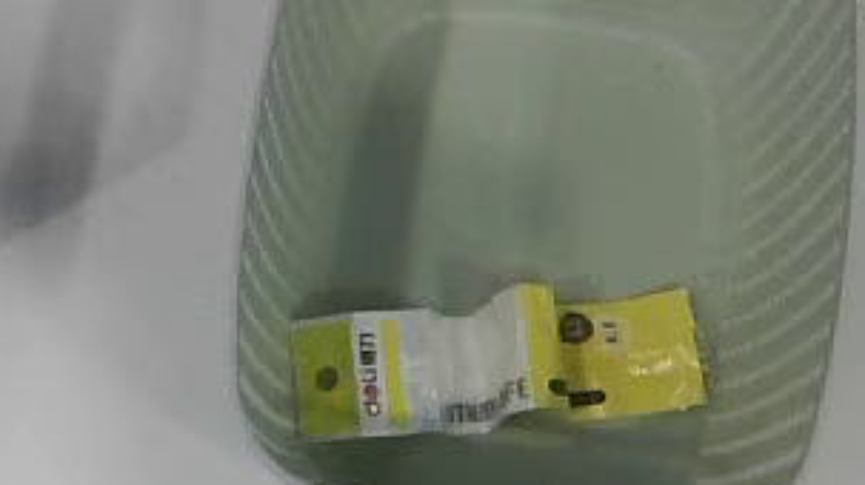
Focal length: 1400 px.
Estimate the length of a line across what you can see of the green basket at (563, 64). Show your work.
Real span ~ 15.7 cm
Opposite edges: (260, 109), (849, 186)
Apparent span = sqrt((849 - 260)**2 + (186 - 109)**2) = 594 px
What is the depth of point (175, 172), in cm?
46.9
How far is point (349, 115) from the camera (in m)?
0.461
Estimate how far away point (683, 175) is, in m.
0.458
